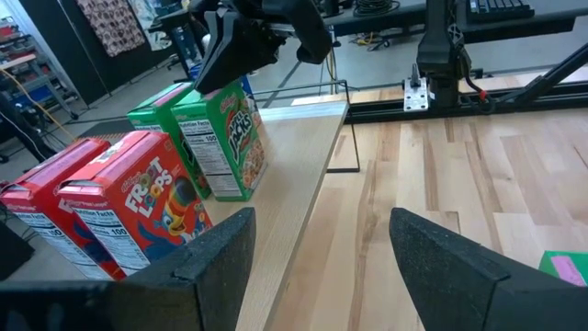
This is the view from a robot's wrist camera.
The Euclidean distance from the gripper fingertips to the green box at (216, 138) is 206 mm.
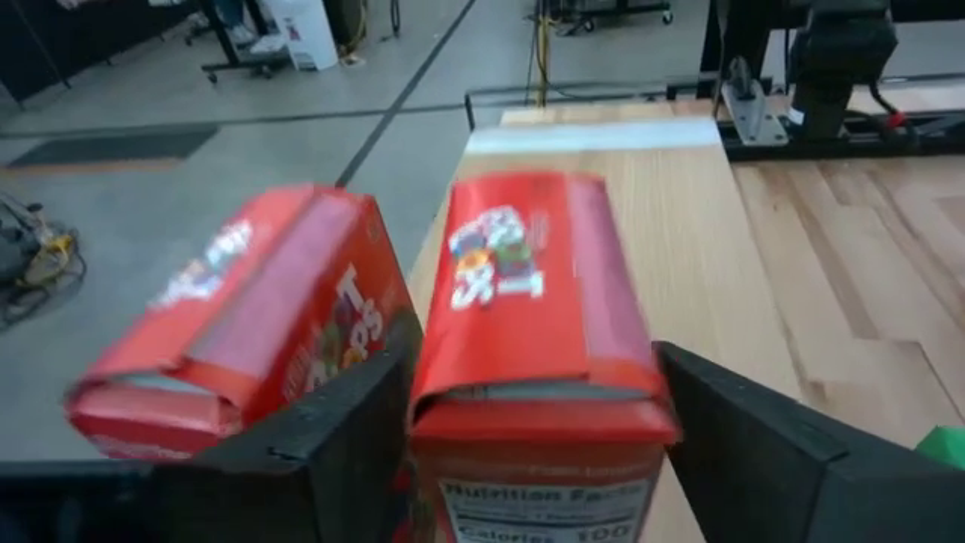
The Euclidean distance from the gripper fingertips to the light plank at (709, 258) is 195 mm.
